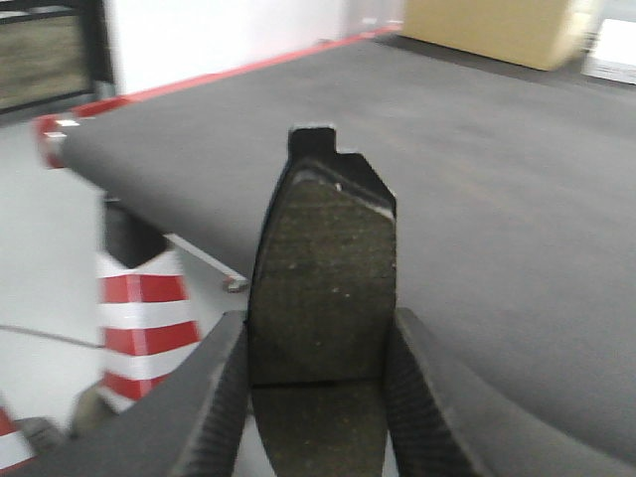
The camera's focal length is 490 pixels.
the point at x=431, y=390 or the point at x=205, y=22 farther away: The point at x=205, y=22.
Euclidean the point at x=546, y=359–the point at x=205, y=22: 111.3 cm.
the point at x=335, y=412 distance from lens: 13.0 cm.
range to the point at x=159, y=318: 102.9 cm.
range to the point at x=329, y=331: 12.2 cm.
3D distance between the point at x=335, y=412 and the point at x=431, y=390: 5.2 cm.
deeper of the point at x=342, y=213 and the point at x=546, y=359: The point at x=546, y=359.
